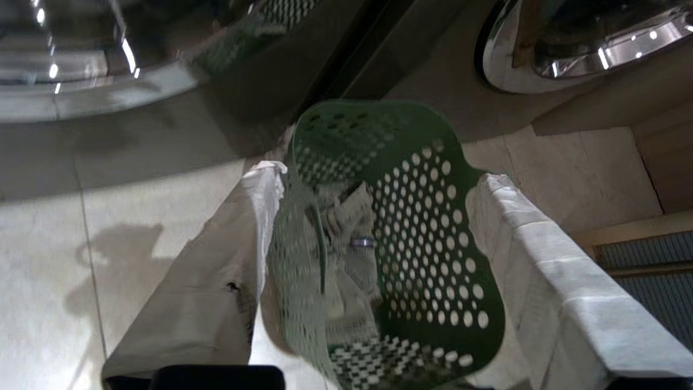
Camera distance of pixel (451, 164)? about 56 centimeters
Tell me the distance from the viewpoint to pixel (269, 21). about 37 centimeters
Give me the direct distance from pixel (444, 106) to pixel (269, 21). about 40 centimeters
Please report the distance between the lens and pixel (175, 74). about 39 centimeters
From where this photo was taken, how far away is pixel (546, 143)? about 117 centimeters
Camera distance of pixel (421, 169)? about 62 centimeters
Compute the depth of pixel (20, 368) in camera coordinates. about 54 centimeters
